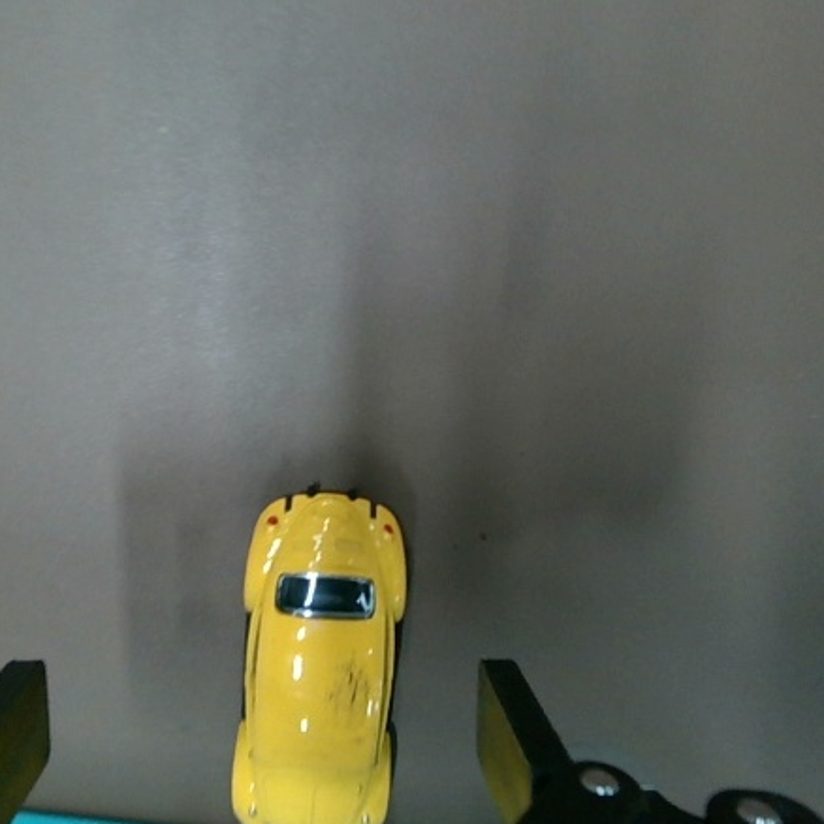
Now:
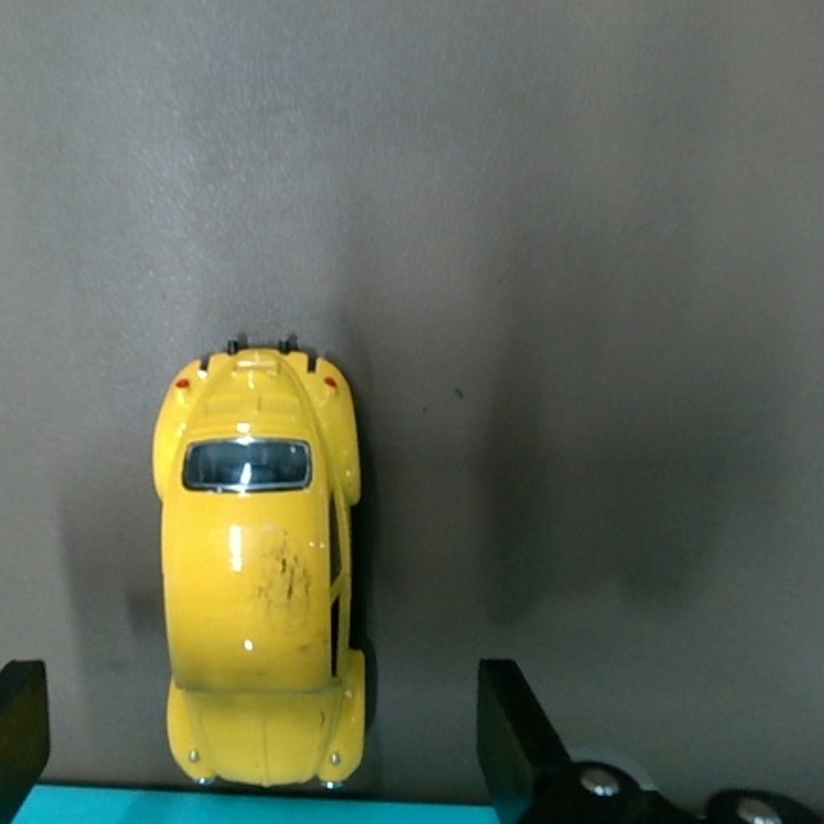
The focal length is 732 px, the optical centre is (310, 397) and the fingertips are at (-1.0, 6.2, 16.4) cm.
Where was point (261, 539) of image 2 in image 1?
[335, 656]
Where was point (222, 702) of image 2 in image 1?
[284, 773]
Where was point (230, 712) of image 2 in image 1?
[289, 780]
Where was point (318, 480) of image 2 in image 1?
[379, 611]
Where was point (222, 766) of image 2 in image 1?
[275, 821]
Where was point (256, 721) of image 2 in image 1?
[309, 789]
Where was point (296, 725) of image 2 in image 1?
[339, 793]
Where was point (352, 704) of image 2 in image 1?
[381, 776]
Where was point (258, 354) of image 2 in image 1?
[332, 499]
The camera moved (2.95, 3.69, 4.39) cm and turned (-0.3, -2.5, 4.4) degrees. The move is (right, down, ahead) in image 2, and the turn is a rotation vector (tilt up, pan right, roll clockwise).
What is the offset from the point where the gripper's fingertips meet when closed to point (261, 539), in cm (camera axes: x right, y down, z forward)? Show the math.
Match in image 1: (335, 656)
Lens distortion: small
With the camera's turn undone = (335, 656) rotated by (0.3, 2.5, -4.4) degrees = (387, 649)
Shift in x = 387 - 261 = 126 px
Pixels from centre = 387 - 310 = 77 px
Depth = (focal length * move right - pixels from centre * move ahead) / shift = (732 * 2.95 - 77 * 4.39) / 126 = (2159.4 - 338.03) / 126 = 1821.37 / 126 = 14.5 cm
Right of the camera = (x - centre x) * depth / focal length = (261 - 310) * 14.5 / 732 = -1.0 cm
Down from the camera = (y - centre y) * depth / focal length = (539 - 397) * 14.5 / 732 = 2.8 cm
Offset = (right, down, depth) - fingertips = (-1.0, 2.8, 14.5) - (-1.0, 6.2, 16.4) = (0.0, -3.4, -1.9) cm
Is that point where the fingertips would close? no
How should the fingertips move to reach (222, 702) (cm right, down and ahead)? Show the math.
Match in image 1: (284, 773)
Lens distortion: small
With the camera's turn undone = (284, 773) rotated by (0.3, 2.5, -4.4) degrees = (345, 768)
Shift in x = 345 - 222 = 123 px
Pixels from centre = 345 - 310 = 35 px
Depth = (focal length * move right - pixels from centre * move ahead) / shift = (732 * 2.95 - 35 * 4.39) / 123 = (2159.4 - 153.65) / 123 = 2005.75 / 123 = 16.3 cm
Right of the camera = (x - centre x) * depth / focal length = (222 - 310) * 16.3 / 732 = -2.0 cm
Down from the camera = (y - centre y) * depth / focal length = (702 - 397) * 16.3 / 732 = 6.8 cm
Offset = (right, down, depth) - fingertips = (-2.0, 6.8, 16.3) - (-1.0, 6.2, 16.4) = (-1.0, 0.6, -0.1) cm
Is that point where the fingertips would close? yes
